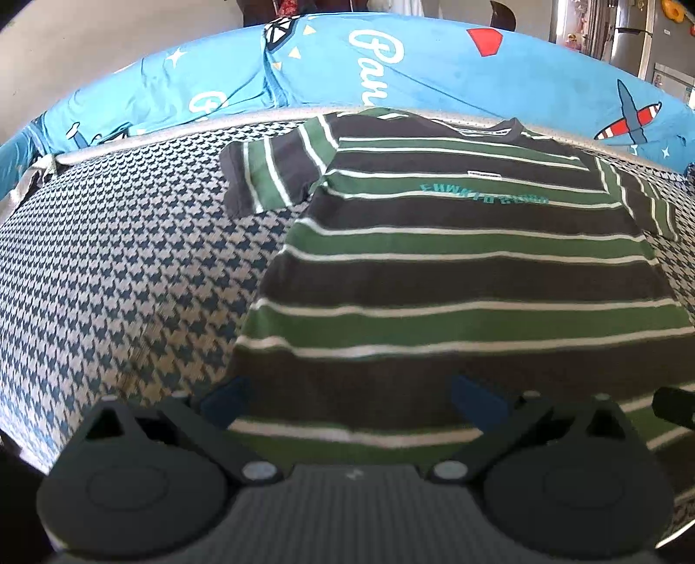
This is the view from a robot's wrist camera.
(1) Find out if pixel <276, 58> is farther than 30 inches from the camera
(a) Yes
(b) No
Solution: b
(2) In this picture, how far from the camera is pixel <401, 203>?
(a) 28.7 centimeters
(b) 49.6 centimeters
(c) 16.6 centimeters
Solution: a
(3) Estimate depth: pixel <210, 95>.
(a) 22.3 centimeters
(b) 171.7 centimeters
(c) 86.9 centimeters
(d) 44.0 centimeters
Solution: d
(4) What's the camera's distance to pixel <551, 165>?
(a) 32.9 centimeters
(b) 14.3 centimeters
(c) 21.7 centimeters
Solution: a
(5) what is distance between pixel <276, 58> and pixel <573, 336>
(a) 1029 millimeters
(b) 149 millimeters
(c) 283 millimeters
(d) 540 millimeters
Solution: d
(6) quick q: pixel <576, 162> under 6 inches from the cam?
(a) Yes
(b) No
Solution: b
